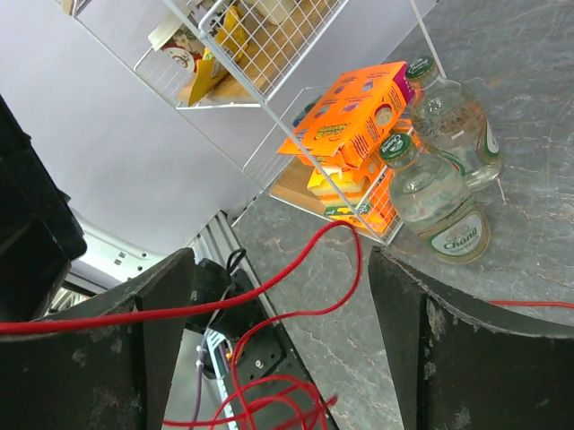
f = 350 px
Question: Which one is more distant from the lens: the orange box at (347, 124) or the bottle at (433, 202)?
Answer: orange box

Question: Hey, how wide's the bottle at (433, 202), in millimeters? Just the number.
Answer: 62

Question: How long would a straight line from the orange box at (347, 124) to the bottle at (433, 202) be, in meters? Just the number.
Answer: 0.129

